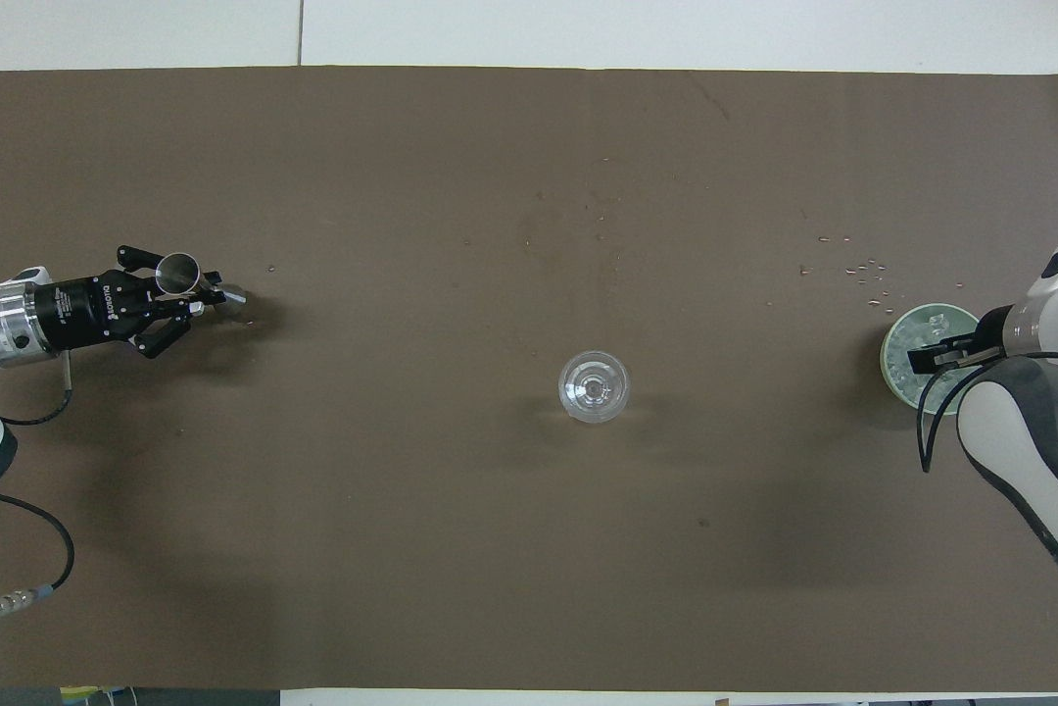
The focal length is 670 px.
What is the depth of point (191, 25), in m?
0.915
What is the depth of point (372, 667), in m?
0.814
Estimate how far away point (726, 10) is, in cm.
91.6
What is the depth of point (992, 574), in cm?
82.6
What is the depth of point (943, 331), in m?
0.832
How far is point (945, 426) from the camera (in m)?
0.844
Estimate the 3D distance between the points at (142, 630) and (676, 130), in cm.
91.3
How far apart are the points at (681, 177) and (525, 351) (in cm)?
30.6
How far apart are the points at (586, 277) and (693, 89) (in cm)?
29.0
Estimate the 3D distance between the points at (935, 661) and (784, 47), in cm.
80.7
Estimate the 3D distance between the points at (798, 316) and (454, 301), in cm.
44.4
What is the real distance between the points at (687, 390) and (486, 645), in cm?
39.8
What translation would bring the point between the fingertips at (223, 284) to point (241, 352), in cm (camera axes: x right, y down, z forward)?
-0.6, 8.0, 5.4
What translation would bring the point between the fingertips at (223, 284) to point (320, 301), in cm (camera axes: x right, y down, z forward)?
8.9, 1.4, 6.9
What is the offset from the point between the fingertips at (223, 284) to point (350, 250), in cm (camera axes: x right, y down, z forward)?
12.3, -5.3, 8.0
